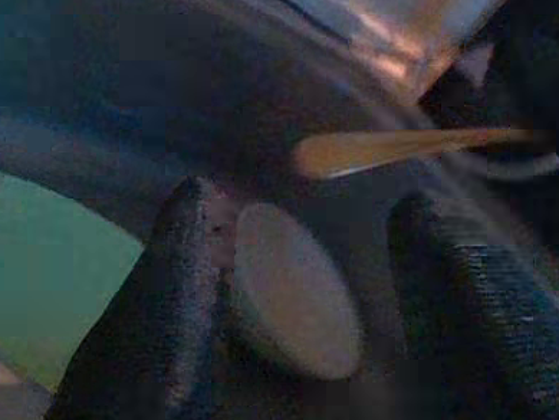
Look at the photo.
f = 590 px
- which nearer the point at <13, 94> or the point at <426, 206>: The point at <426, 206>
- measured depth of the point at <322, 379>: 18.5 inches
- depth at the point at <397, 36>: 29.1 inches
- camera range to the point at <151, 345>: 2.5 inches
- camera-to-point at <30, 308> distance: 13.2 inches
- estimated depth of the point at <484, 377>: 2.5 inches
